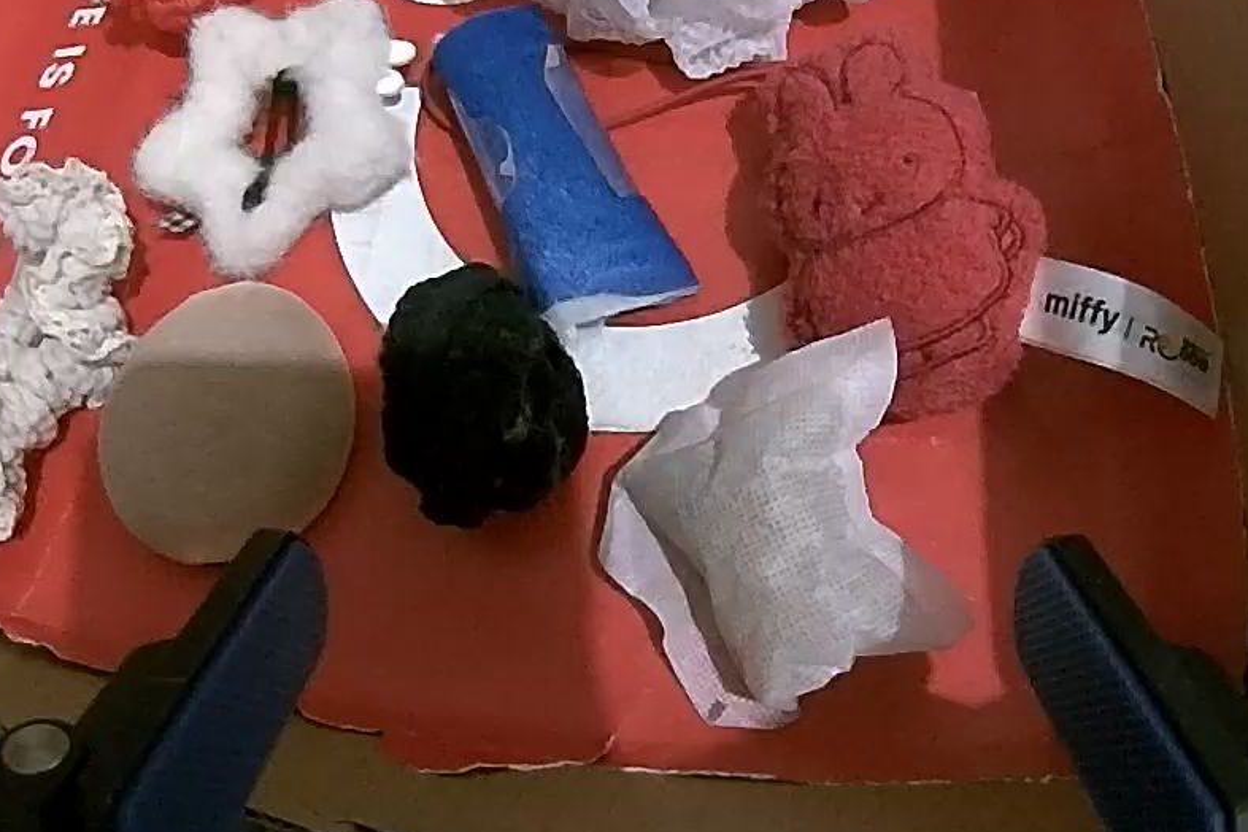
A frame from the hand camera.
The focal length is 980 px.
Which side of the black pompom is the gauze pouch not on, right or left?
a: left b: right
a
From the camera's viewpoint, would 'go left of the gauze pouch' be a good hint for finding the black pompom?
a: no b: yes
b
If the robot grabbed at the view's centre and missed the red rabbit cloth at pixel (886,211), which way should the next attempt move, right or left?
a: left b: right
b
